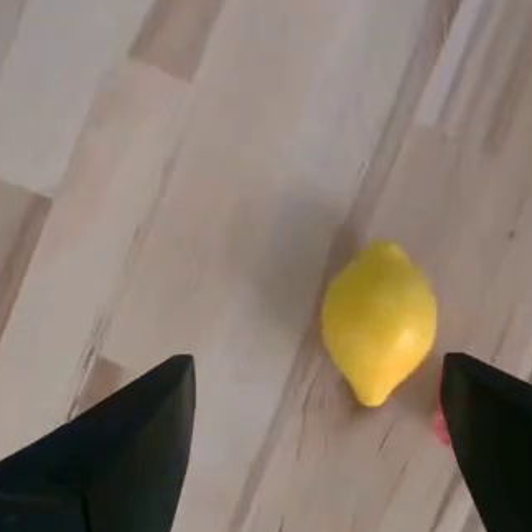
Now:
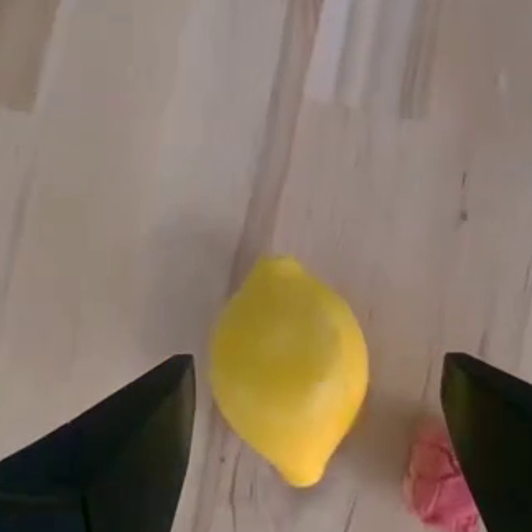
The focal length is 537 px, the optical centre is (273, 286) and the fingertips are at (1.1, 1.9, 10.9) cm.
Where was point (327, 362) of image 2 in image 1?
[406, 323]
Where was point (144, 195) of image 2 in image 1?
[274, 166]
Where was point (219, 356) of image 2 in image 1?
[333, 301]
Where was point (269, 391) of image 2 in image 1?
[362, 333]
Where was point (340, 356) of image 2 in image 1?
[415, 321]
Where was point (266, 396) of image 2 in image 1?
[359, 336]
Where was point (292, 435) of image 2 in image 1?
[369, 369]
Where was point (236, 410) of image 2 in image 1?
[335, 342]
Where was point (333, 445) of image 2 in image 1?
[396, 381]
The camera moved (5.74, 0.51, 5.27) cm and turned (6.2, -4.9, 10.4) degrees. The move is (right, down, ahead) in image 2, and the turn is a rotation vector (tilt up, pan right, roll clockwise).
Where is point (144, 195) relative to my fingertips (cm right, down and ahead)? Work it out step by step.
Match in image 1: (274, 166)
Lens distortion: small
Without the rotation = (274, 166) rotated by (-6.2, 4.9, -10.4) degrees = (303, 223)
Disparity in x = 303 - 144 = 159 px
Pixels from centre = 303 - 273 = 30 px
Depth = (focal length * move right - pixels from centre * move ahead) / disparity = (537 * 5.74 - 30 * 5.27) / 159 = (3082.38 - 158.1) / 159 = 2924.28 / 159 = 18.4 cm
Right of the camera = (x - centre x) * depth / focal length = (144 - 273) * 18.4 / 537 = -4.4 cm
Down from the camera = (y - centre y) * depth / focal length = (195 - 286) * 18.4 / 537 = -3.1 cm
Offset = (right, down, depth) - fingertips = (-4.4, -3.1, 18.4) - (1.1, 1.9, 10.9) = (-5.5, -5.0, 7.5) cm
Between the fingers? no
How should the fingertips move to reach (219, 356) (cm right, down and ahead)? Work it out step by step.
Match in image 1: (333, 301)
Lens distortion: small
Without the rotation = (333, 301) rotated by (-6.2, 4.9, -10.4) degrees = (388, 344)
Disparity in x = 388 - 219 = 169 px
Pixels from centre = 388 - 273 = 115 px
Depth = (focal length * move right - pixels from centre * move ahead) / disparity = (537 * 5.74 - 115 * 5.27) / 169 = (3082.38 - 606.05) / 169 = 2476.33 / 169 = 14.7 cm
Right of the camera = (x - centre x) * depth / focal length = (219 - 273) * 14.7 / 537 = -1.5 cm
Down from the camera = (y - centre y) * depth / focal length = (356 - 286) * 14.7 / 537 = 1.9 cm
Offset = (right, down, depth) - fingertips = (-1.5, 1.9, 14.7) - (1.1, 1.9, 10.9) = (-2.6, 0.0, 3.8) cm
Between the fingers? no
